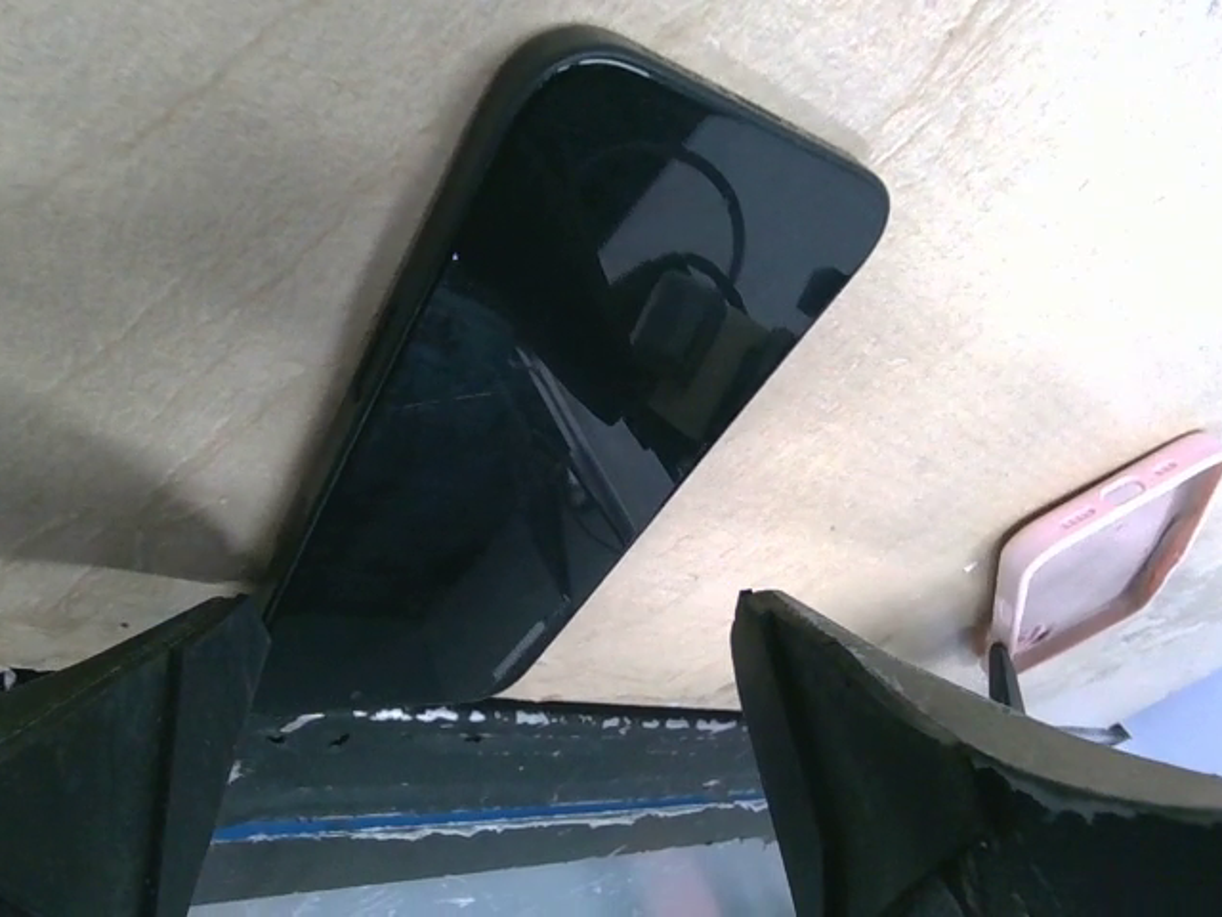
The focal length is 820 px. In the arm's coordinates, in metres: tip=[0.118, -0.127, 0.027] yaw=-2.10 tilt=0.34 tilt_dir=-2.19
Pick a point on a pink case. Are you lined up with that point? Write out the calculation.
Pink case: pixel (1083, 577)
Spot straight below the gripper: (474, 539)
Gap right in the image ≈ 0.246 m
Gap up in the image ≈ -0.143 m
Image right, in the arm's axes = (cos(yaw), sin(yaw)) = (cos(-2.10), sin(-2.10)) = (-0.505, -0.863)
Image up, in the arm's axes = (-sin(yaw), cos(yaw)) = (0.863, -0.505)
Move = gap right · image right + gap up · image up = 0.246 · (-0.505, -0.863) + (-0.143) · (0.863, -0.505) = (-0.248, -0.140) m
New position = tip + move = (0.118, -0.127) + (-0.248, -0.140) = (-0.130, -0.267) m
Distance to move = √((-0.248)² + (-0.140)²) = 0.285 m
Lined up (within 0.02 m)? 0.285 ≥ 0.02, so no
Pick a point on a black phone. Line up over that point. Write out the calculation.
Black phone: pixel (650, 234)
Spot straight below the gripper: (474, 539)
Gap right in the image ≈ 0.028 m
Gap up in the image ≈ 0.063 m
Image right, in the arm's axes = (cos(yaw), sin(yaw)) = (cos(-2.10), sin(-2.10)) = (-0.505, -0.863)
Image up, in the arm's axes = (-sin(yaw), cos(yaw)) = (0.863, -0.505)
Move = gap right · image right + gap up · image up = 0.028 · (-0.505, -0.863) + 0.063 · (0.863, -0.505) = (0.040, -0.056) m
New position = tip + move = (0.118, -0.127) + (0.040, -0.056) = (0.158, -0.183) m
Distance to move = √(0.040² + (-0.056)²) = 0.069 m
Lined up before the move (within 0.02 m)? 0.069 ≥ 0.02, so no
